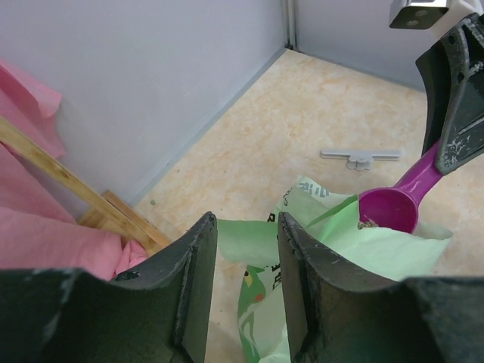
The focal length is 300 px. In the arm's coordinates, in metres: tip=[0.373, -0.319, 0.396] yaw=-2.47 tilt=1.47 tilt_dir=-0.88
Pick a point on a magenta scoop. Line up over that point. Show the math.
Magenta scoop: at (392, 207)
Spot straight below the gripper: (299, 329)
Error right in the image ≈ 0.109 m
Error up in the image ≈ 0.068 m
Image right, in the arm's axes = (cos(yaw), sin(yaw)) = (cos(-2.47), sin(-2.47)) = (-0.783, -0.622)
Image up, in the arm's axes = (-sin(yaw), cos(yaw)) = (0.622, -0.783)
Move = error right × image right + error up × image up = 0.109 × (-0.783, -0.622) + 0.068 × (0.622, -0.783) = (-0.043, -0.121) m
Goal = tip + move = (0.373, -0.319) + (-0.043, -0.121) = (0.330, -0.440) m
Distance to move = √((-0.043)² + (-0.121)²) = 0.128 m
Already lined up (within 0.02 m)? 0.128 ≥ 0.02, so no
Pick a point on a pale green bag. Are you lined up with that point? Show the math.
Pale green bag: at (395, 255)
Spot straight below the gripper: (299, 329)
Error right in the image ≈ 0.103 m
Error up in the image ≈ 0.025 m
Image right, in the arm's axes = (cos(yaw), sin(yaw)) = (cos(-2.47), sin(-2.47)) = (-0.783, -0.622)
Image up, in the arm's axes = (-sin(yaw), cos(yaw)) = (0.622, -0.783)
Move = error right × image right + error up × image up = 0.103 × (-0.783, -0.622) + 0.025 × (0.622, -0.783) = (-0.065, -0.084) m
Goal = tip + move = (0.373, -0.319) + (-0.065, -0.084) = (0.308, -0.403) m
Distance to move = √((-0.065)² + (-0.084)²) = 0.106 m
Lined up (within 0.02 m)? 0.106 ≥ 0.02, so no
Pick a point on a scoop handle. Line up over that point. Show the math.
Scoop handle: at (420, 178)
Spot straight below the gripper: (299, 329)
Error right in the image ≈ 0.132 m
Error up in the image ≈ 0.081 m
Image right, in the arm's axes = (cos(yaw), sin(yaw)) = (cos(-2.47), sin(-2.47)) = (-0.783, -0.622)
Image up, in the arm's axes = (-sin(yaw), cos(yaw)) = (0.622, -0.783)
Move = error right × image right + error up × image up = 0.132 × (-0.783, -0.622) + 0.081 × (0.622, -0.783) = (-0.053, -0.146) m
Goal = tip + move = (0.373, -0.319) + (-0.053, -0.146) = (0.320, -0.465) m
Distance to move = √((-0.053)² + (-0.146)²) = 0.155 m
Already lined up (within 0.02 m)? 0.155 ≥ 0.02, so no
